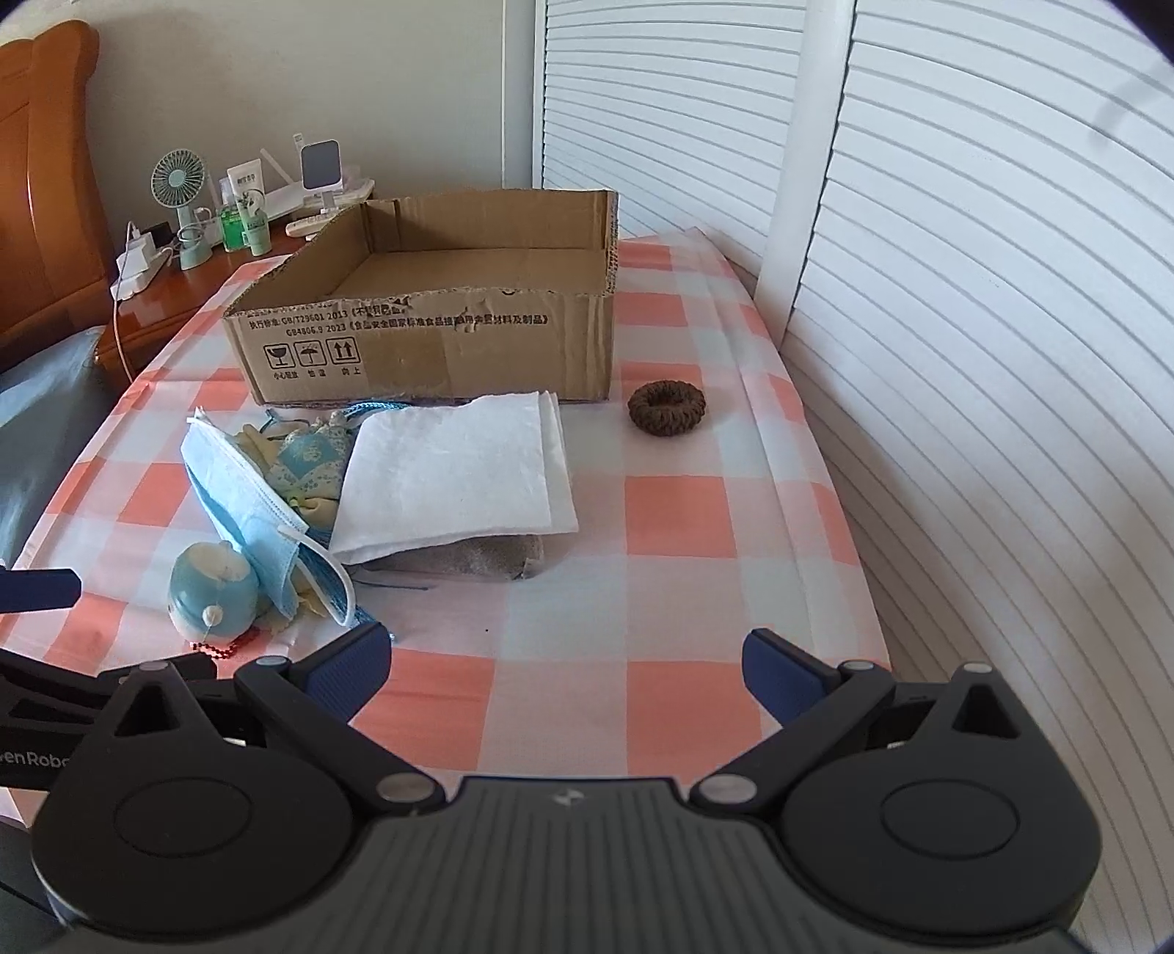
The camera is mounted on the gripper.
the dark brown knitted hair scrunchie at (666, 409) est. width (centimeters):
4.7
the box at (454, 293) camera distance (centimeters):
28.2
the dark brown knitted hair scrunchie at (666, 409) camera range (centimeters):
32.0
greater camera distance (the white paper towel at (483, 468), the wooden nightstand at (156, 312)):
wooden nightstand
